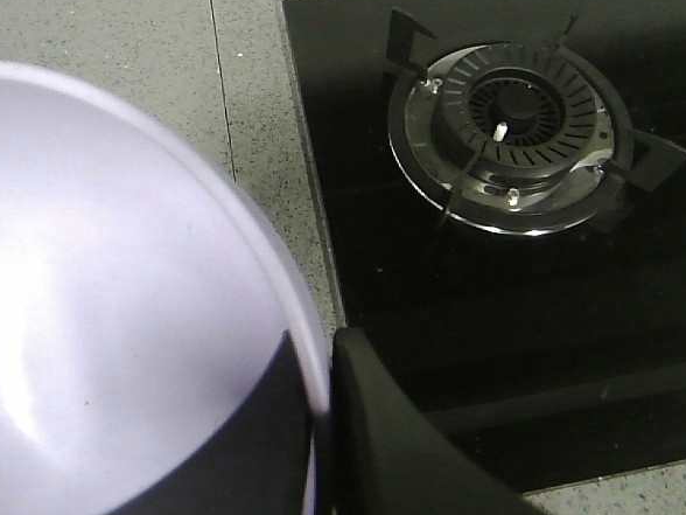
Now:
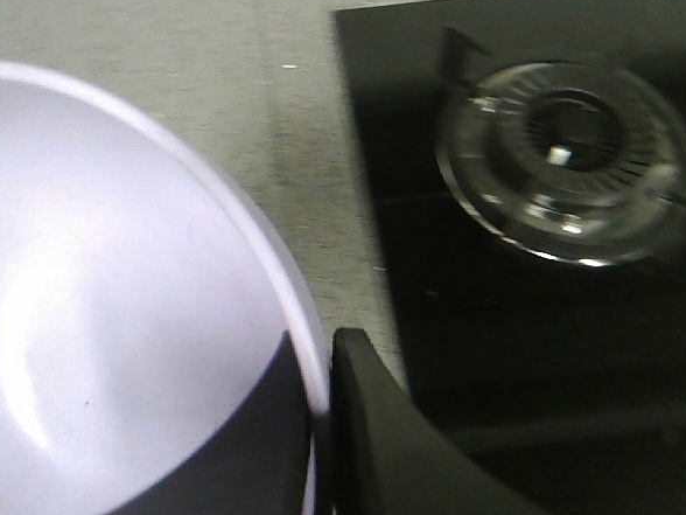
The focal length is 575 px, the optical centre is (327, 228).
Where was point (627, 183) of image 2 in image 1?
[566, 156]
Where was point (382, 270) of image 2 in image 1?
[329, 250]
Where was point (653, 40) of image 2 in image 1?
[593, 19]
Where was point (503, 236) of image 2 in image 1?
[449, 212]
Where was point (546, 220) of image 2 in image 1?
[489, 195]
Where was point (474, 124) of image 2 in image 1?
[420, 105]
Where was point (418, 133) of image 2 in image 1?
[367, 116]
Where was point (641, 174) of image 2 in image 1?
[579, 147]
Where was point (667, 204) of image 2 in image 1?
[606, 176]
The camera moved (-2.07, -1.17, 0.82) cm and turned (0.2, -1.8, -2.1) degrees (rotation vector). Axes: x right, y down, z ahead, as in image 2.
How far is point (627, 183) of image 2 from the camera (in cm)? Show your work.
Match in image 1: (566, 156)
Lens distortion: small
With the camera's turn undone = (566, 156) rotated by (-0.2, 1.8, 2.1) degrees = (590, 166)
Parallax in x = 590 - 627 = -37 px
Pixels from centre = 590 - 327 = 263 px
Depth = (focal length × move right - pixels from centre × move ahead) / parallax = (575 × (-2.07) - 263 × 0.82) / (-37) = (-1190.25 - 215.66) / (-37) = -1405.91 / (-37) = 38.0 cm
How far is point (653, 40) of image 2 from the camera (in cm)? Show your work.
Match in image 1: (593, 19)
Lens distortion: small
With the camera's turn undone = (593, 19) rotated by (-0.2, 1.8, 2.1) degrees = (623, 28)
Parallax in x = 623 - 653 = -30 px
Pixels from centre = 623 - 327 = 296 px
Depth = (focal length × move right - pixels from centre × move ahead) / parallax = (575 × (-2.07) - 296 × 0.82) / (-30) = (-1190.25 - 242.72) / (-30) = -1432.97 / (-30) = 47.8 cm
